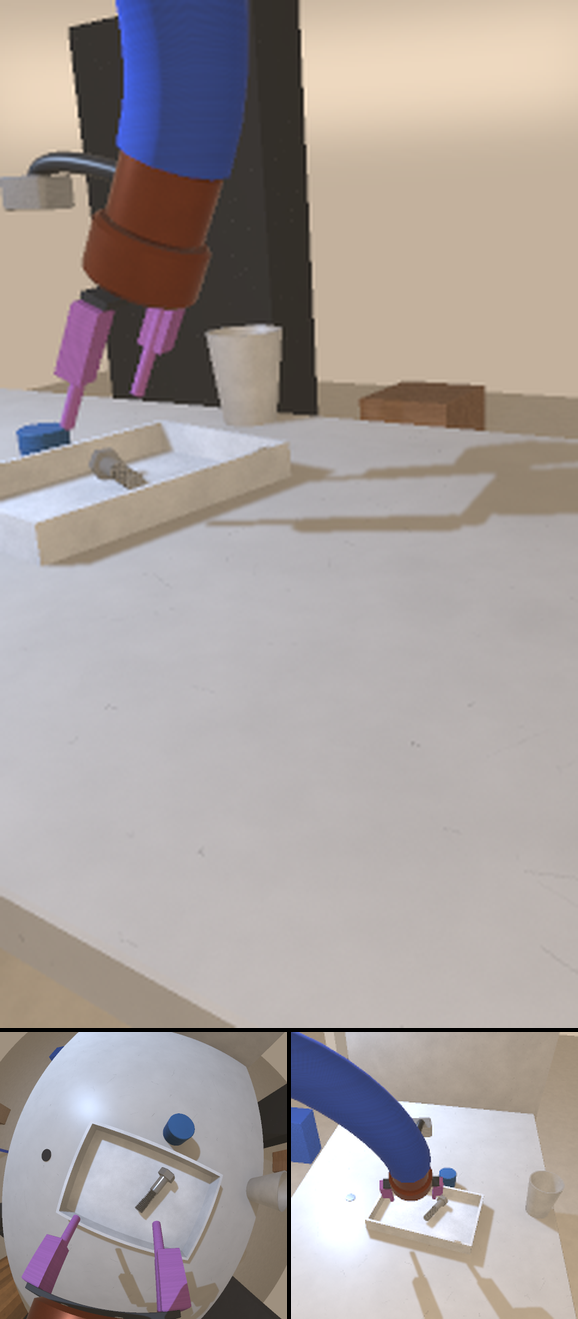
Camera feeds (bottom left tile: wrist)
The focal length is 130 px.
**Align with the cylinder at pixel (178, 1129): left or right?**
right

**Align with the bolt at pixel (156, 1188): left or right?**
right

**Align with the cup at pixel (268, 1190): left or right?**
right

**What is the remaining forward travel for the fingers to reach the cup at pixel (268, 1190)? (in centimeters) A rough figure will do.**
about 3 cm

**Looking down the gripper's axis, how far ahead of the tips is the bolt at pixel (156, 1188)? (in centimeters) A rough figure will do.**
about 7 cm

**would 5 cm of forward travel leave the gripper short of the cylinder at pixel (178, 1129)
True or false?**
true

